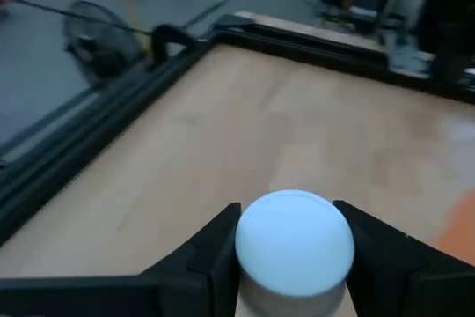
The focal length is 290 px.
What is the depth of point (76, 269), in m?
0.187
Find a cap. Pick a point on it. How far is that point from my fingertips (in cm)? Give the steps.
Where the fingertips would meet: at (284, 211), depth ≈ 11.0 cm
Cap: at (245, 249), depth ≈ 7.8 cm
Ahead = object depth − fingertip depth = 7.8 − 11.0 = -3.2 cm
Right of the fingertips ≈ -1.4 cm
Down from the fingertips ≈ 0.5 cm
Straight-line distance = √(ahead² + right² + down²) = √((-3.2)² + (-1.4)² + 0.5²) = 3.5 cm
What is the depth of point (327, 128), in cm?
33.4
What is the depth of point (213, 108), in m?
0.336
